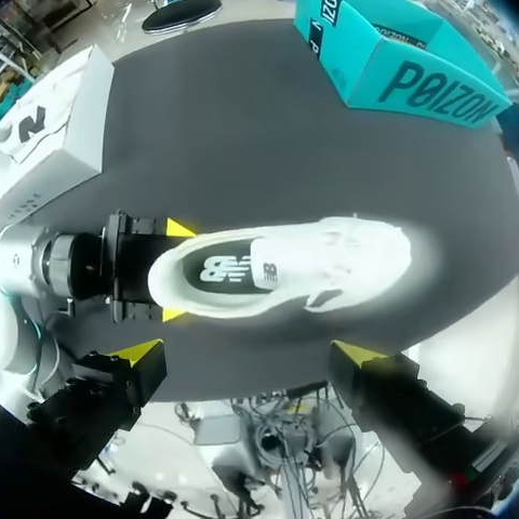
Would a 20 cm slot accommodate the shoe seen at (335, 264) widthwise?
Yes.
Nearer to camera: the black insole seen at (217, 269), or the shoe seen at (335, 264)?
The shoe.
